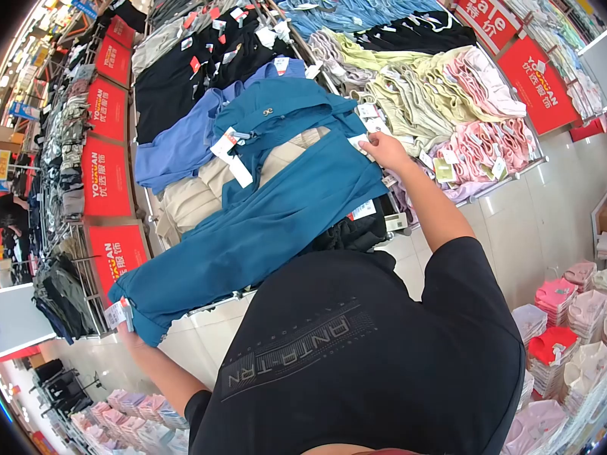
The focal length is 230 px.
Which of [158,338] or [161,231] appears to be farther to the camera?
[161,231]

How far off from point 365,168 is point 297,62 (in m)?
0.42

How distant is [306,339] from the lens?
25.1 centimetres

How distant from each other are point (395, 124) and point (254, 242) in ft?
1.73

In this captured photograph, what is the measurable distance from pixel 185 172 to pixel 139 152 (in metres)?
0.25

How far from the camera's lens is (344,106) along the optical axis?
576 millimetres

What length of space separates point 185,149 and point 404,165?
0.69m

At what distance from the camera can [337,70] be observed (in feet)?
2.08

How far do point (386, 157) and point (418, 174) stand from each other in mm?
98

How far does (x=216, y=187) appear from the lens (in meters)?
0.74

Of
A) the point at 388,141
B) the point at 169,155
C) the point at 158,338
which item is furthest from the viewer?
the point at 169,155

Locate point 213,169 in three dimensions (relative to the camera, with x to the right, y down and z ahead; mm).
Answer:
(-304, -192, 725)

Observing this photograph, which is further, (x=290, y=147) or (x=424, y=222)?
(x=290, y=147)

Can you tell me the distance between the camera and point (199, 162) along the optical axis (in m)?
0.73

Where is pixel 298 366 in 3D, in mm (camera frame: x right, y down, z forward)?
(-7, 153, 224)

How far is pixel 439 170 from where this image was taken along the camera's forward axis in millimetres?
597

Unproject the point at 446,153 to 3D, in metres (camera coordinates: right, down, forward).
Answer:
(0.414, -0.218, 0.563)

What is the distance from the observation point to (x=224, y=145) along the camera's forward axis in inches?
23.84

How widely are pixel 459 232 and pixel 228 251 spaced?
1.702 feet

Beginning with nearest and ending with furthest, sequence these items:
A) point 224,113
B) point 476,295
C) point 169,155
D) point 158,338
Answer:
1. point 476,295
2. point 158,338
3. point 224,113
4. point 169,155

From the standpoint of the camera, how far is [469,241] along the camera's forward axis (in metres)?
0.33

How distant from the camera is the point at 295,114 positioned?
1.878ft

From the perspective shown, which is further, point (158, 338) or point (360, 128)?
point (360, 128)
